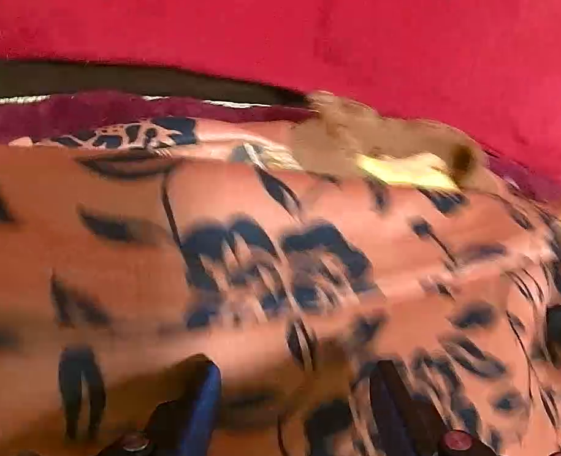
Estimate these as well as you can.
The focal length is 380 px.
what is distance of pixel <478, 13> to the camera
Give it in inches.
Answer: The camera is 11.0 in from pixel <478, 13>.
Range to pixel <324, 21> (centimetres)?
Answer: It's about 25.0 cm away.
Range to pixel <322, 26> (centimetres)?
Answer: Estimated at 25.2 cm.
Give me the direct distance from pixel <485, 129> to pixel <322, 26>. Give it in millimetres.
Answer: Estimated: 221 mm.
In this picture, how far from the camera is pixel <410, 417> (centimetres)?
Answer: About 8.0 cm.
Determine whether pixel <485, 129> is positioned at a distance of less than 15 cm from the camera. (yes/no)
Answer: No
